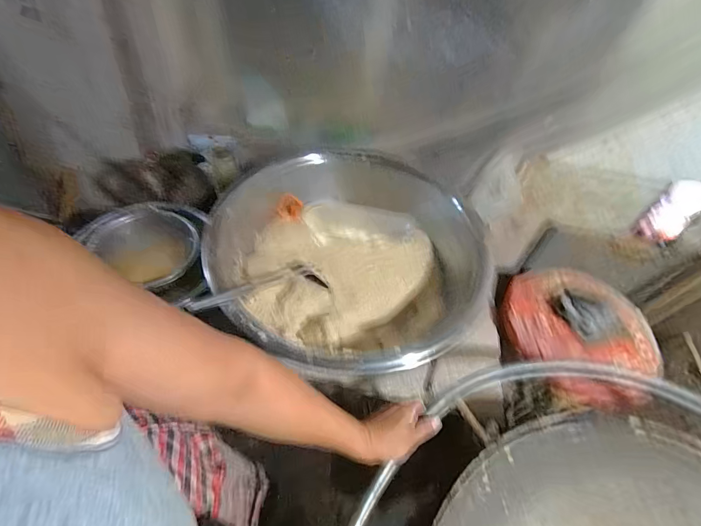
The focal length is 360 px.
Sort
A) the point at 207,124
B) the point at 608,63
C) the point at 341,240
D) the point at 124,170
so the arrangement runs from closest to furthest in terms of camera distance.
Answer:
the point at 608,63 → the point at 341,240 → the point at 207,124 → the point at 124,170

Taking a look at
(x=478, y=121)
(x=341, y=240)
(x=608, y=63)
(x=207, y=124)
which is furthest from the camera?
(x=207, y=124)

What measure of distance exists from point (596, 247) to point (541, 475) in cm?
76.2

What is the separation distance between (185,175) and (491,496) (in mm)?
913

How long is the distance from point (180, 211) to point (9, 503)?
2.603 feet

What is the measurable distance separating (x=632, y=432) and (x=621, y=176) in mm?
618

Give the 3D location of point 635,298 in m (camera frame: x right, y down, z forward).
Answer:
(0.846, 0.105, 1.061)

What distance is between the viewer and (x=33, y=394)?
173 millimetres

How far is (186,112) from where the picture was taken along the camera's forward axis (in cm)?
103.6

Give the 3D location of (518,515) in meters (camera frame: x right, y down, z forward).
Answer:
(0.212, 0.318, 0.451)

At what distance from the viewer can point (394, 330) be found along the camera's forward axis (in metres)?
0.821

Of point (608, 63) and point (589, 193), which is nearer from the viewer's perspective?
point (608, 63)

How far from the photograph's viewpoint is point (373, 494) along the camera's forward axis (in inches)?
18.42

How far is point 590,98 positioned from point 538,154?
5.94 inches

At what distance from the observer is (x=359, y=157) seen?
37.49 inches

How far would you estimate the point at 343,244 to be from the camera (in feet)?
3.061

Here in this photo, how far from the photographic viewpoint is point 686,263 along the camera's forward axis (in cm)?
96.8

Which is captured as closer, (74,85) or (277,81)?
(277,81)

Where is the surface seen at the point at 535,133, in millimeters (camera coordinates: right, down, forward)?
(428, -300, 822)

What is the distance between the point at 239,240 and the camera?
844 mm

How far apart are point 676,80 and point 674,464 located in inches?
26.88

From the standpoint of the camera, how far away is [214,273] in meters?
0.724
